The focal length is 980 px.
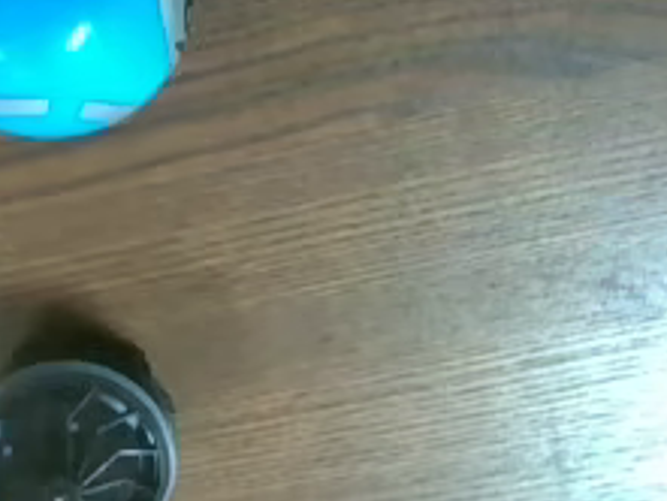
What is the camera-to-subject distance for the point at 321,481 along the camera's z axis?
0.276m

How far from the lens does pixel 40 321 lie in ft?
0.822

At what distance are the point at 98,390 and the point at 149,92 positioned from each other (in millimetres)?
79

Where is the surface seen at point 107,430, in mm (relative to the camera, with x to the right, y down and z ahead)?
(-55, 43, 236)

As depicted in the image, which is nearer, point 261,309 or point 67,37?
point 67,37

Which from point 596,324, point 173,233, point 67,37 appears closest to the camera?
point 67,37

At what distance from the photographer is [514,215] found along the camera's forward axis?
25.7cm

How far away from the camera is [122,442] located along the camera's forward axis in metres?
0.237

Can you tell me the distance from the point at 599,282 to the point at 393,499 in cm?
8.1

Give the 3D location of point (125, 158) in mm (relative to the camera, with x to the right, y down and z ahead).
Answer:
(-52, -23, 239)

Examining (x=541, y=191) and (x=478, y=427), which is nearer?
(x=541, y=191)

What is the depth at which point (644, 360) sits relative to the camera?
275 mm

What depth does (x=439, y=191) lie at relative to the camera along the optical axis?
9.93 inches

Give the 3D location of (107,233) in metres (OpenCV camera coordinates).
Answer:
(-0.058, -0.004, 0.245)

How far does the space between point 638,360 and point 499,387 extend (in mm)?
37

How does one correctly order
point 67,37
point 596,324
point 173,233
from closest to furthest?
1. point 67,37
2. point 173,233
3. point 596,324

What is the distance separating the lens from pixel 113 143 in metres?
0.237

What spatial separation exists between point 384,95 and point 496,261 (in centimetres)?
5.3

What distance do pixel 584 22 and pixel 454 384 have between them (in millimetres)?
99

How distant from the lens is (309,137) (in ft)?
0.798

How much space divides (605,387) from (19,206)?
6.34 inches

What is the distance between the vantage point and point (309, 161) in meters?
0.245
